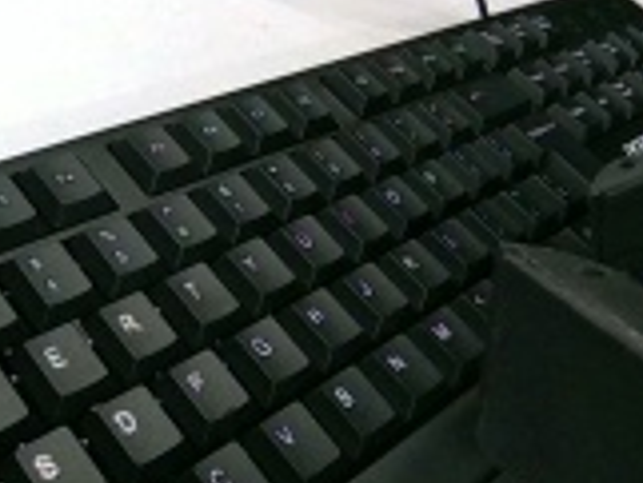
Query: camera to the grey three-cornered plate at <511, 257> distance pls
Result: This image doesn't seem to have a grey three-cornered plate in it.
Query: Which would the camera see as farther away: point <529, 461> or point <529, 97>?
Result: point <529, 97>
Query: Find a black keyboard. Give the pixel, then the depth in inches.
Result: <257, 301>, 7.9 in
